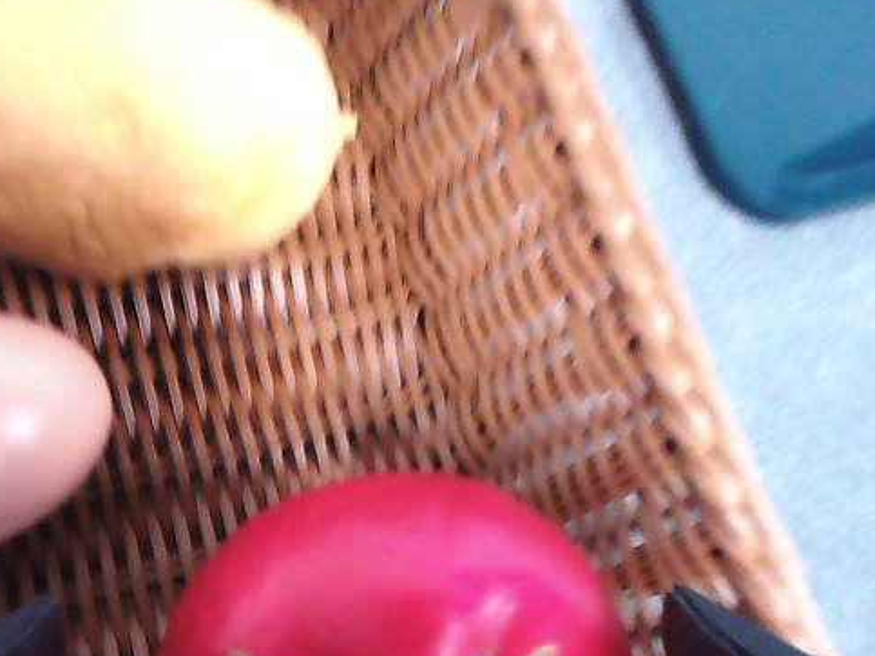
Which way, left or right, should the matte yellow-orange fruit at pixel (x=84, y=116) be pushed, as seen from the camera, to bring it to the middle of the picture?
right
After a top-bottom mirror of this image, would the matte yellow-orange fruit at pixel (x=84, y=116) sit in the left or right half?
left
